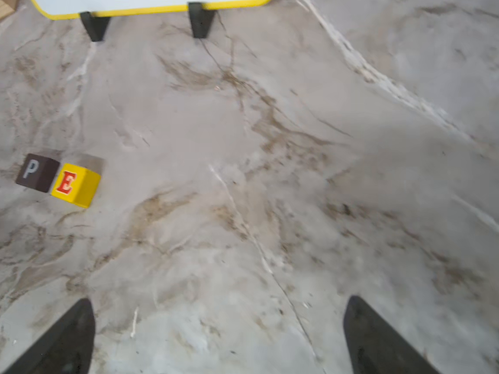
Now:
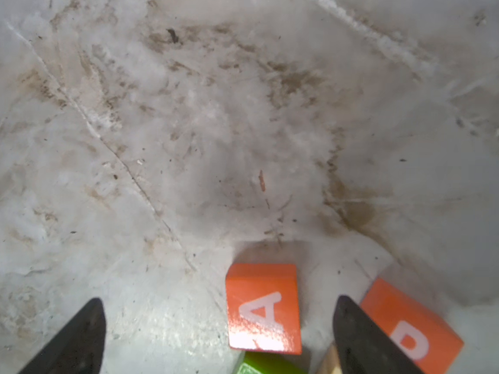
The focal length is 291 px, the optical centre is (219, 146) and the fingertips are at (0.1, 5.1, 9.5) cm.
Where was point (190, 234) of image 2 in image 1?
out of view
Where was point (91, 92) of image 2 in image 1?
[269, 234]
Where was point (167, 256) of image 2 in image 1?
out of view
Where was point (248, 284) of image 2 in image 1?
out of view
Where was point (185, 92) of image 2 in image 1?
[354, 256]
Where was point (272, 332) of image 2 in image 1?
out of view
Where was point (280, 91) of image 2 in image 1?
[444, 279]
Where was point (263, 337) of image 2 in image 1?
out of view
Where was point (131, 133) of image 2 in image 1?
[300, 278]
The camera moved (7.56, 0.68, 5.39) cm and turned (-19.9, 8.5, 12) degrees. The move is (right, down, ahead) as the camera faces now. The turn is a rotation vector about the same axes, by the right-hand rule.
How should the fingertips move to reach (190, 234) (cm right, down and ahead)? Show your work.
Same point in image 1: out of view, so can't triangulate
Depth by eye ≈ 14.2 cm
Right of the camera ≈ -1.4 cm
Down from the camera ≈ 4.0 cm
Offset = (right, down, depth) − fingertips = (-1.4, 4.0, 14.2) − (0.1, 5.1, 9.5) = (-1.5, -1.1, 4.7) cm
Between the fingers? no
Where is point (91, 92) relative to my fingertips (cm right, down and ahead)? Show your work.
Same point in image 1: (269, 234)
Lens distortion: small
Without the rotation = (269, 234) rotated by (19.9, -8.5, -12) degrees = (230, 123)
Parallax in x = 230 − 91 = 139 px
Pixels from centre = 230 − 219 = 11 px
Depth = (focal length × move right − pixels from centre × move ahead) / parallax = (291 × 7.56 − 11 × 5.39) / 139 = (2199.96 − 59.29) / 139 = 2140.67 / 139 = 15.4 cm
Right of the camera ≈ -6.8 cm
Down from the camera ≈ -2.7 cm
Offset = (right, down, depth) − fingertips = (-6.8, -2.7, 15.4) − (0.1, 5.1, 9.5) = (-6.9, -7.8, 5.9) cm
Between the fingers? no
